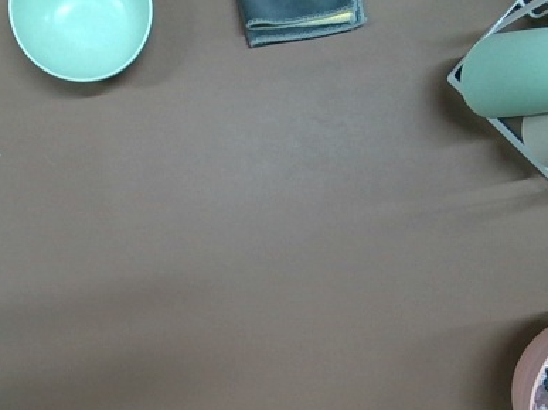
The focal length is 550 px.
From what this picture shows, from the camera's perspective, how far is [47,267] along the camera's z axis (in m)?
0.56

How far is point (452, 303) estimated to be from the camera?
618 millimetres

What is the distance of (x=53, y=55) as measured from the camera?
55.0 centimetres

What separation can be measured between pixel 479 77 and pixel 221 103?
24.8 cm

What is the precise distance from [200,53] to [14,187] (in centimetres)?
24.2

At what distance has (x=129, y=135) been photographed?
576 millimetres

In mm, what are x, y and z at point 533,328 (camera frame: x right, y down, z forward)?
(287, 139, 629)

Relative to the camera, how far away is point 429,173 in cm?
61.5

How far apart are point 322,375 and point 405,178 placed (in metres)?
0.23

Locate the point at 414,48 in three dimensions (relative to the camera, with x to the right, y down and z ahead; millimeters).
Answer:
(145, -162, 613)

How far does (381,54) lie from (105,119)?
11.75 inches

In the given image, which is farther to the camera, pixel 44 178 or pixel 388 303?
pixel 388 303

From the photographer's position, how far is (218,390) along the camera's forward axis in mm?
586

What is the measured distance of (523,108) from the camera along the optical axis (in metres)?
0.53

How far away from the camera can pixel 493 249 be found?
62.4 centimetres

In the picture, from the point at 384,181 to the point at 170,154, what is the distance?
0.756ft

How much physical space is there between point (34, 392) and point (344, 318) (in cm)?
35.1

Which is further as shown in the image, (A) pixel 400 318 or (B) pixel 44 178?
(A) pixel 400 318

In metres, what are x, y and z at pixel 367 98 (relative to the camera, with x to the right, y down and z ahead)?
(0.097, -0.111, 0.607)

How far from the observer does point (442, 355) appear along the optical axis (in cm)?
61.7
